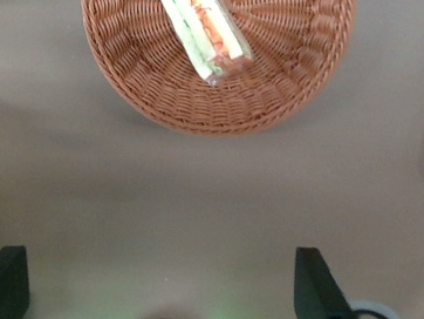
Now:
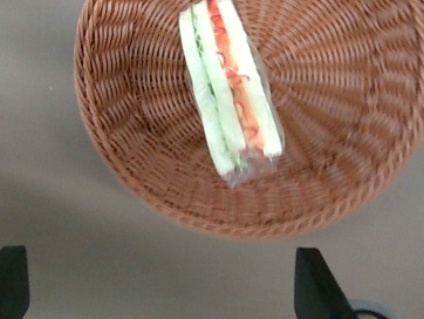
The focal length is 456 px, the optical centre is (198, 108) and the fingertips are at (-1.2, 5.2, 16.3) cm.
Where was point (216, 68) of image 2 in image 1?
[186, 8]
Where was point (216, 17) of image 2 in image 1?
out of view
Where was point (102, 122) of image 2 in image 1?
[116, 70]
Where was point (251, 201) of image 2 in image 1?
[241, 105]
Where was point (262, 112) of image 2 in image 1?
[224, 29]
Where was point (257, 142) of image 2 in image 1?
[223, 50]
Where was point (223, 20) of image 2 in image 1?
out of view
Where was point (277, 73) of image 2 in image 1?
[237, 3]
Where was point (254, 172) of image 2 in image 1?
[227, 73]
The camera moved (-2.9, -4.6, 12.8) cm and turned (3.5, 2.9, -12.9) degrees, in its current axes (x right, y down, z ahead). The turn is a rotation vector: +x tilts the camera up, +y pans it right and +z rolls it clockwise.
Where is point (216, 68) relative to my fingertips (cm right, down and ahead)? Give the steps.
Same point in image 1: (186, 8)
Lens distortion: small
Without the rotation = (186, 8) rotated by (-3.5, -2.9, 12.9) degrees = (183, 34)
Shift in y = 34 - 68 = -34 px
Pixels from centre = 34 - 108 = -74 px
Depth = (focal length · move down - pixels from centre · move ahead) / shift = (456 · (-4.6) - (-74) · 12.8) / (-34) = (-2097.6 - (-947.2)) / (-34) = -1150.4 / (-34) = 33.8 cm
Right of the camera = (x - centre x) · depth / focal length = (216 - 198) · 33.8 / 456 = 1.3 cm
Down from the camera = (y - centre y) · depth / focal length = (68 - 108) · 33.8 / 456 = -3.0 cm
Offset = (right, down, depth) - fingertips = (1.3, -3.0, 33.8) - (-1.2, 5.2, 16.3) = (2.5, -8.2, 17.5) cm
Between the fingers? no
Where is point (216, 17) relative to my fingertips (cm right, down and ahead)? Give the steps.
Same point in image 1: out of view, so can't triangulate
Depth ≈ 36.1 cm
Right of the camera = (x - centre x) · depth / focal length = (216 - 198) · 36.1 / 456 = 1.4 cm
Down from the camera = (y - centre y) · depth / focal length = (17 - 108) · 36.1 / 456 = -7.2 cm
Offset = (right, down, depth) - fingertips = (1.4, -7.2, 36.1) - (-1.2, 5.2, 16.3) = (2.6, -12.4, 19.8) cm
Between the fingers? no
